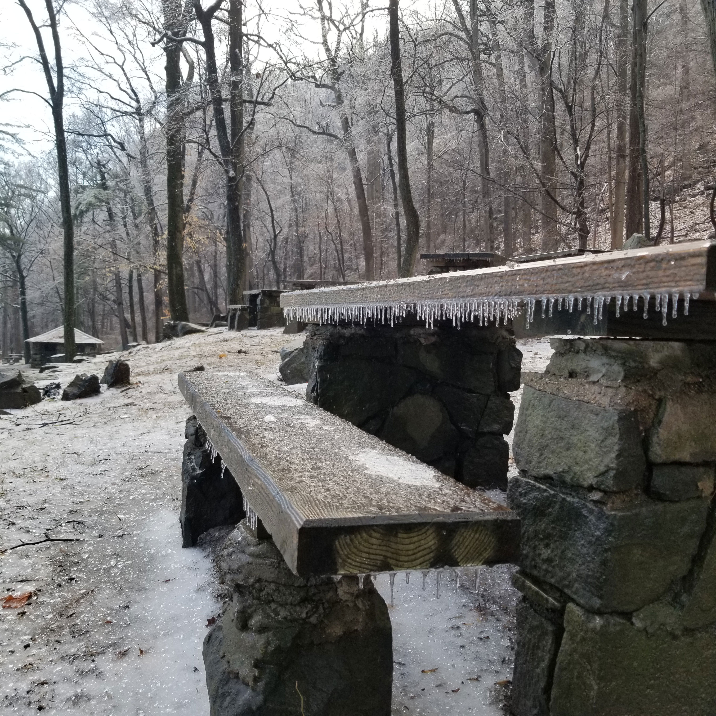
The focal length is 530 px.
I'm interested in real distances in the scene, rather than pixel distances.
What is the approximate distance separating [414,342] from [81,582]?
215cm

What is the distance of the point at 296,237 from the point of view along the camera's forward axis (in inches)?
979

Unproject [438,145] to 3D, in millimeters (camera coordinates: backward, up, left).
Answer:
(-18750, 7542, -2838)

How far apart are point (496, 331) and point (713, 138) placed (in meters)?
15.0

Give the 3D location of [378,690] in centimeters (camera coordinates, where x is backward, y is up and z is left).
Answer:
(-146, -92, -6)

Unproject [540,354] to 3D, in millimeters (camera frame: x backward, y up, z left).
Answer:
(-6988, 52, -2405)

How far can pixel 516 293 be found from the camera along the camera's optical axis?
4.39 feet

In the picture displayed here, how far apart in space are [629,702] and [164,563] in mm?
2154

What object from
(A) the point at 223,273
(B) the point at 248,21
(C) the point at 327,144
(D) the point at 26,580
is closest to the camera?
(D) the point at 26,580

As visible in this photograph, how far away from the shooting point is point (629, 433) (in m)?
1.29

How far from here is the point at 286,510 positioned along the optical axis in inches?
43.9

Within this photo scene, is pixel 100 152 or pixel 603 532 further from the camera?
pixel 100 152

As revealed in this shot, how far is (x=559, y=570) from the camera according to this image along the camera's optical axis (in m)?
1.46

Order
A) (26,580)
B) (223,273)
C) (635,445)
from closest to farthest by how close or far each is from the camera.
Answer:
(635,445), (26,580), (223,273)

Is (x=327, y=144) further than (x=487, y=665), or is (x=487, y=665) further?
(x=327, y=144)

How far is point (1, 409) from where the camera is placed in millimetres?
6312

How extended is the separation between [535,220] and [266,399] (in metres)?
15.0

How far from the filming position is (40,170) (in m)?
22.5

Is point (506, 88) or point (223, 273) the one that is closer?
point (506, 88)

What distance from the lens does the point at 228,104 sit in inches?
481

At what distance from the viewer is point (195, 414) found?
9.32 ft

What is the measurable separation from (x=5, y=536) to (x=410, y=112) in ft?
31.1

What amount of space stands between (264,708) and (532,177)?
36.0ft
